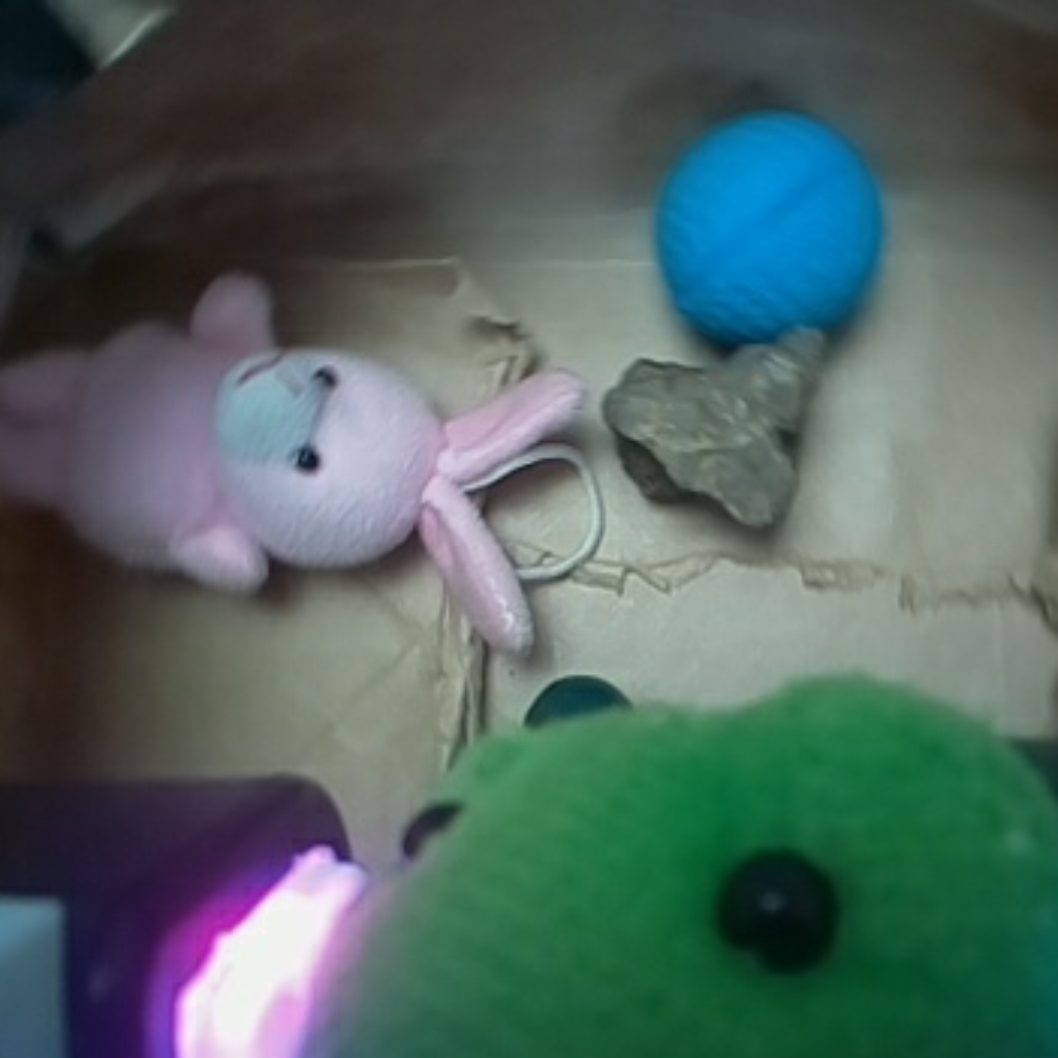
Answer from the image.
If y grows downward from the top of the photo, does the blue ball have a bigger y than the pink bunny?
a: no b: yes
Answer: a
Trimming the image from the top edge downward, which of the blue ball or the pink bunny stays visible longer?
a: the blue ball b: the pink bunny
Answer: b
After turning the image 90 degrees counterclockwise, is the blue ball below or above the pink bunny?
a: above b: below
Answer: a
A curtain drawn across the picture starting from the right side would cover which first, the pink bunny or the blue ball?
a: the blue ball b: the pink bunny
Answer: a
